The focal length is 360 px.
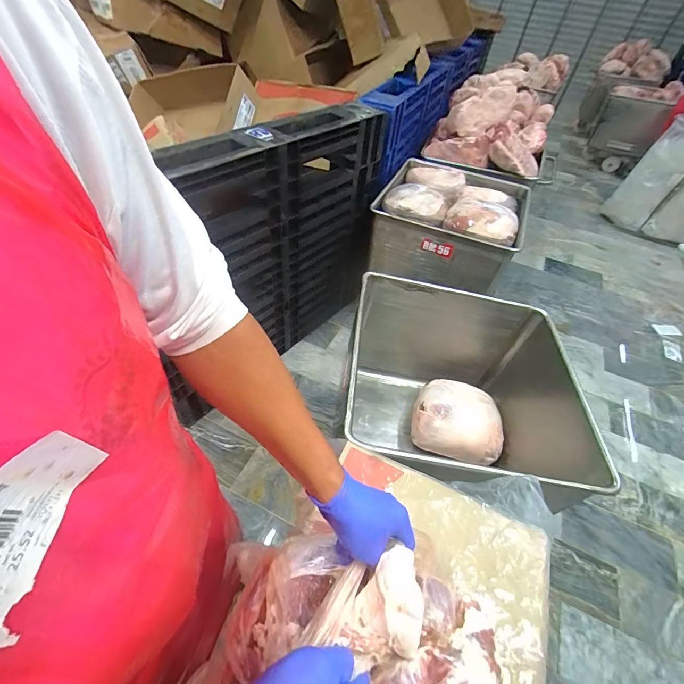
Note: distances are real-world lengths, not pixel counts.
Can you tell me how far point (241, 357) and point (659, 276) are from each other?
9.000 ft

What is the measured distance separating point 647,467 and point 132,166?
6.442 ft

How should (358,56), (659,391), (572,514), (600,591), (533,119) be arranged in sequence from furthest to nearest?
(533,119) > (358,56) > (659,391) > (572,514) > (600,591)

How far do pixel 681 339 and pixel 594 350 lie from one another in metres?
0.483

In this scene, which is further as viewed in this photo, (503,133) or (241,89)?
(503,133)

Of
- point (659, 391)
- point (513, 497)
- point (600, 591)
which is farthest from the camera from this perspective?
point (659, 391)

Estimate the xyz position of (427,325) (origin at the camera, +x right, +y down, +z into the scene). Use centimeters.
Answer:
(31.8, -6.0, 132.4)

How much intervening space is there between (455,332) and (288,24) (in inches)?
79.47

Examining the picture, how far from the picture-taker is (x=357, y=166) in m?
1.493

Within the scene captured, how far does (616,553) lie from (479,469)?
0.929m

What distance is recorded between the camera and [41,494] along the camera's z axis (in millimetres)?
167

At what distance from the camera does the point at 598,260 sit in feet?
7.638

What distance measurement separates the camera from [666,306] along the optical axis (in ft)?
6.638

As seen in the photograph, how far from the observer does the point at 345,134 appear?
129.1 centimetres

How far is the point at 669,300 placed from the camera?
6.719 feet

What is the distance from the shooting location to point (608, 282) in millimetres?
2201

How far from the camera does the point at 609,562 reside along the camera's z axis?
4.050 ft

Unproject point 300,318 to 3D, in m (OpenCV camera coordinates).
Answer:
(-0.201, -0.113, 1.746)

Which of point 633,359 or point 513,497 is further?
point 633,359

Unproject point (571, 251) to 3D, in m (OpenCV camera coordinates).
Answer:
(1.510, -0.597, 2.352)

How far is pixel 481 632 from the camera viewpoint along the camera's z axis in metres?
0.398

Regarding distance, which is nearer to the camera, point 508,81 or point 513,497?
point 513,497

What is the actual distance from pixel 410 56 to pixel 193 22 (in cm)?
108.4
